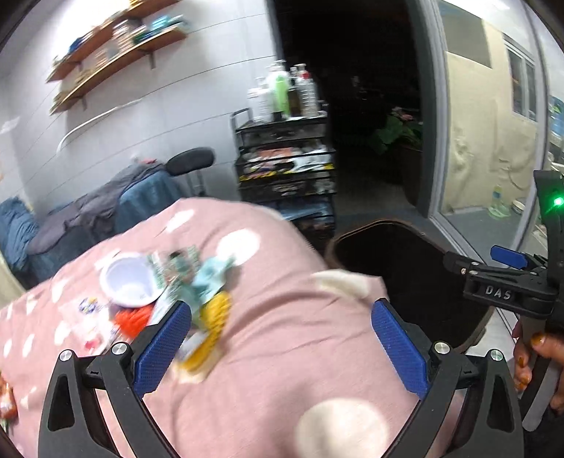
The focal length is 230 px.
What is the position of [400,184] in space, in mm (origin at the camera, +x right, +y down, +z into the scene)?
(1265, -485, 2148)

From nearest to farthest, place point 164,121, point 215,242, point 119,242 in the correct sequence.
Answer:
1. point 215,242
2. point 119,242
3. point 164,121

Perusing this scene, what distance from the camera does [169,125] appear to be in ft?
3.790

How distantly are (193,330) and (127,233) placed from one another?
41.1cm

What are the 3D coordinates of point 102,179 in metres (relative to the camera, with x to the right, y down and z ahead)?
(-1.395, -0.400, 1.312)

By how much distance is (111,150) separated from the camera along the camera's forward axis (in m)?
1.204

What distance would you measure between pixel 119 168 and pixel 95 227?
808 millimetres

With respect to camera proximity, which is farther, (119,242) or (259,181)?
(259,181)

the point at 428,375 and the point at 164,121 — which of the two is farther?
the point at 164,121

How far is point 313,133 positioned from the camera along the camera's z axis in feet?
2.535

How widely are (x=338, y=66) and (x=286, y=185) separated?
242.6 centimetres

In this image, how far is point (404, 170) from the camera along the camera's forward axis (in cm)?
182.4

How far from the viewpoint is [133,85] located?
97.8cm

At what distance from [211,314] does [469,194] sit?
1.931 metres

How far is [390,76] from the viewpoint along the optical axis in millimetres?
2000

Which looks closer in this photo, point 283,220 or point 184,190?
point 283,220

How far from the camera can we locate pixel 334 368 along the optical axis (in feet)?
0.498

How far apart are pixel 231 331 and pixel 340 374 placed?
0.117 m

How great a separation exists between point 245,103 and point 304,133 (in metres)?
0.568

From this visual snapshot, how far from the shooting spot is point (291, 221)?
2.623ft

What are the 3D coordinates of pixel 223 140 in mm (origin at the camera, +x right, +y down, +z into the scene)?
(-344, -525, 1227)

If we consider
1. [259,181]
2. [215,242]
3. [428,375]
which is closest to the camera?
[428,375]

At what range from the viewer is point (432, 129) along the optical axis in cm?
114.2
